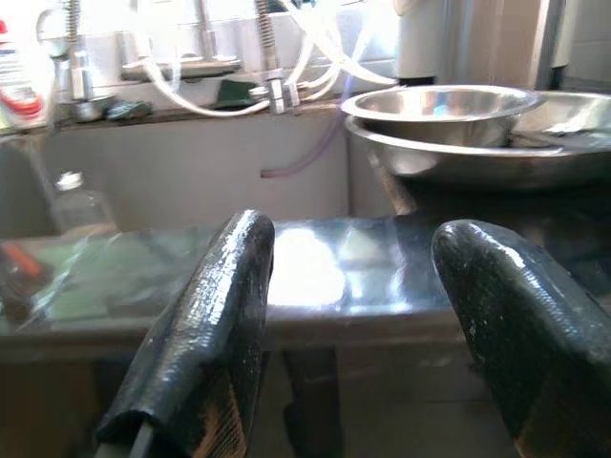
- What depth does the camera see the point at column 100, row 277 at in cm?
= 15.9
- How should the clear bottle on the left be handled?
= Grip it gently and keep it upright.
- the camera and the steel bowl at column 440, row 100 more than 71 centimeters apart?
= no
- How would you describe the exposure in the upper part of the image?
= The upper part of the image is very bright and partly overexposed.
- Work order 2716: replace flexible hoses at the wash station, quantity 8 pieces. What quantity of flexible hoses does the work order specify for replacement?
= 8 pieces
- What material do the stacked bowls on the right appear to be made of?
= The bowls appear to be made of shiny metal, such as stainless steel.
